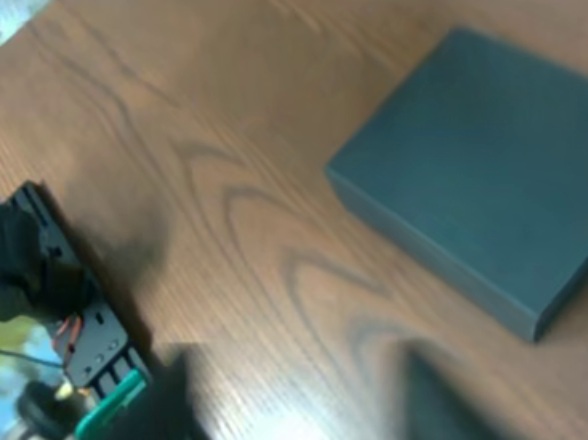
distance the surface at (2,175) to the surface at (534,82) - 68.5 cm.
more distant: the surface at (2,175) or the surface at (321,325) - The surface at (2,175).
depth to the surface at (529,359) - 40.7 cm.
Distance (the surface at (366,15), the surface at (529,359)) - 41.8 cm.
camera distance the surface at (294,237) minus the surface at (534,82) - 11.5 cm.
